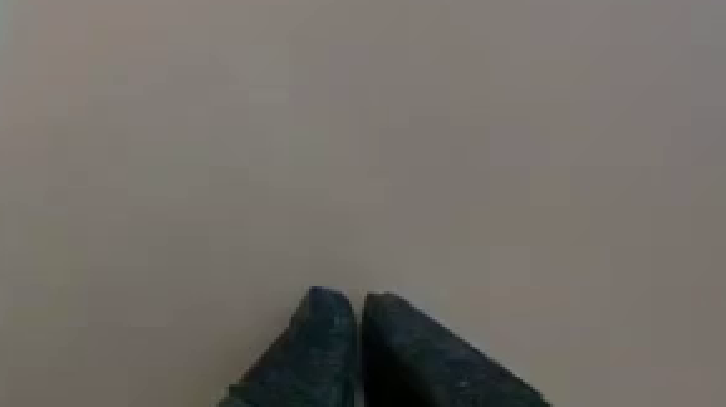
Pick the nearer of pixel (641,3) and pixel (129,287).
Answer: pixel (129,287)
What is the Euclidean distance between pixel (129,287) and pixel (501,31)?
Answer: 6.5 cm
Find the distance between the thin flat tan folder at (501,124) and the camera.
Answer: 11.8 cm
